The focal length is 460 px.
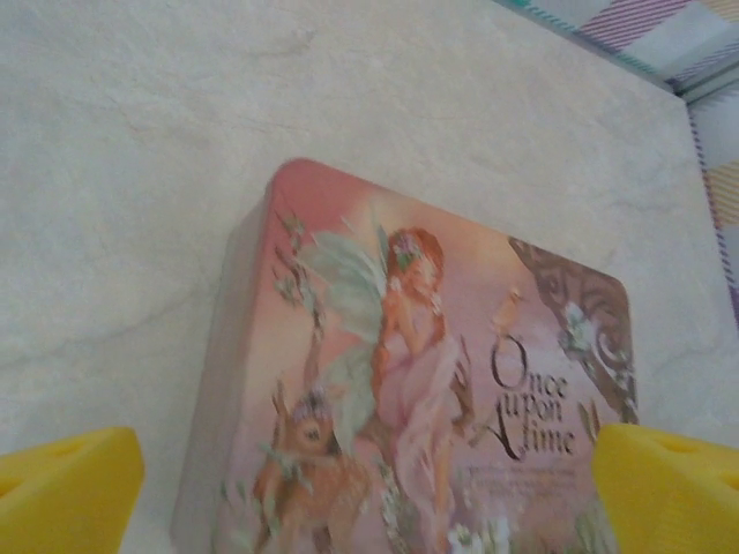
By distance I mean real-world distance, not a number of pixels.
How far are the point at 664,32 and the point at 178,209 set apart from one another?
2.063 feet

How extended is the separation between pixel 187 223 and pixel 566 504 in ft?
0.81

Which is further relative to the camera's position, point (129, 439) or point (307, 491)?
point (307, 491)

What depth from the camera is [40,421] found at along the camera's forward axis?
19.6 centimetres

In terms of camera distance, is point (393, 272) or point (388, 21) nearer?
point (393, 272)

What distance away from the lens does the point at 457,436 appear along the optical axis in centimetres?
20.3

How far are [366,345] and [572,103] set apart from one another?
0.42 m

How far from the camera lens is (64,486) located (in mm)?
70

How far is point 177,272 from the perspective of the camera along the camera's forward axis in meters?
0.24

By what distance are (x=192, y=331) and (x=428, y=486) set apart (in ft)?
0.46

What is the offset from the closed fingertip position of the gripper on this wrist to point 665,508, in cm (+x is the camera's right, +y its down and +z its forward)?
(4.8, 0.2, -2.0)

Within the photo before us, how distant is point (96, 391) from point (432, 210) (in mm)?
181

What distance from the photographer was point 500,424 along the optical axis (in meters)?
0.22

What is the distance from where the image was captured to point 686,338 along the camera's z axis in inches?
19.30

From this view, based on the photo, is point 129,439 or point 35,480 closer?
point 35,480

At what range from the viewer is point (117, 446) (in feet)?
0.28

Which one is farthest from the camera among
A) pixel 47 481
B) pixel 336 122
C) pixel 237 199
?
pixel 336 122

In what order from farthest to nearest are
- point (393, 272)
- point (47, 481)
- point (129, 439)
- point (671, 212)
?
1. point (671, 212)
2. point (393, 272)
3. point (129, 439)
4. point (47, 481)

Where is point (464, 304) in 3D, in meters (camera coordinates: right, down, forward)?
(0.050, 0.012, 0.222)

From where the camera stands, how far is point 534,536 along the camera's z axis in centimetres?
21.2

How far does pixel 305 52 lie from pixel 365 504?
284 mm

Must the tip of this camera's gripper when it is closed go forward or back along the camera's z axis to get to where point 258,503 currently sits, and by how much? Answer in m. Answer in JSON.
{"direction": "forward", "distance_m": 0.059}

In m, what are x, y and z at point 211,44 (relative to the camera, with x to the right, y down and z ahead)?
(-0.093, -0.145, 0.278)

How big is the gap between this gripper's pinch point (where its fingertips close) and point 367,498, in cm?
9.5

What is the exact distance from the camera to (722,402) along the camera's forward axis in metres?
0.50

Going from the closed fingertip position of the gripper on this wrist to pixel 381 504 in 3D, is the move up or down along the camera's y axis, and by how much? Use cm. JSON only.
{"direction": "down", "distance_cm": 5.3}

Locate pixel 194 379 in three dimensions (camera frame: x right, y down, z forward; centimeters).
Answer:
(-8.6, 5.2, 23.2)
